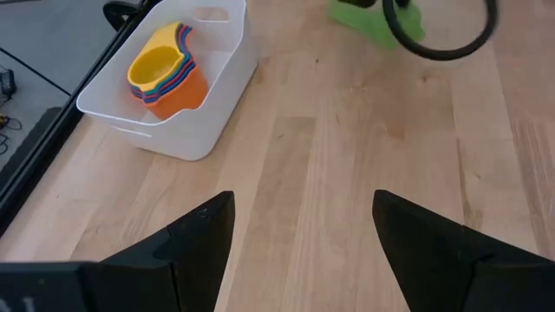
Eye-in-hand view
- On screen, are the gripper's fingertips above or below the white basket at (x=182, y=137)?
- below
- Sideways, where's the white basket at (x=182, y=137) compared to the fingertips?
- left by 11.0 cm
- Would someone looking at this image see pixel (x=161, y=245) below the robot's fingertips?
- yes
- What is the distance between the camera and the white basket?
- approximately 28.6 cm
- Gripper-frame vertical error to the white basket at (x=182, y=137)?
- down by 2.2 cm
